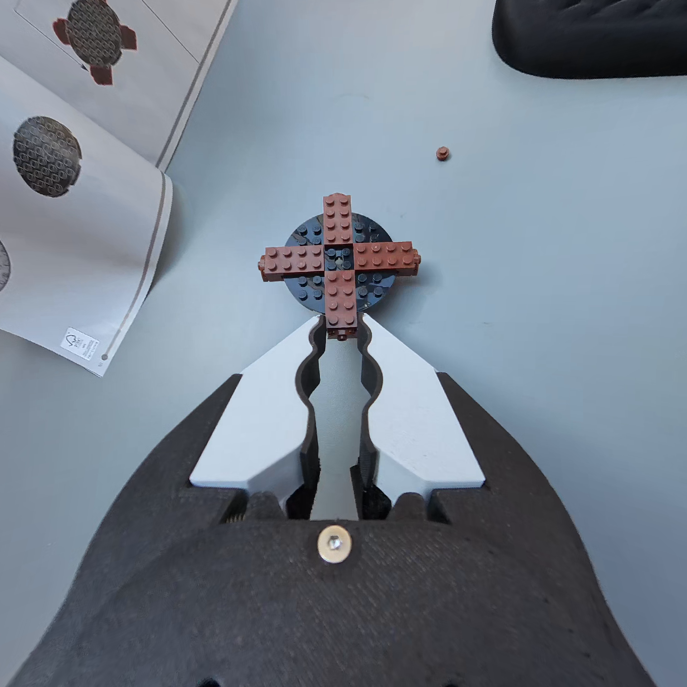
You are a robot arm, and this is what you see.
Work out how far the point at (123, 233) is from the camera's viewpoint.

19.9 cm

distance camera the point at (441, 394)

8.6 cm

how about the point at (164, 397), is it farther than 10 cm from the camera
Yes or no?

yes

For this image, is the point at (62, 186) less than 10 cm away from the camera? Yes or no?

no

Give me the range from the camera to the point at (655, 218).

15.1 cm

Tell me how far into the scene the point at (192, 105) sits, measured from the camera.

24.6 cm

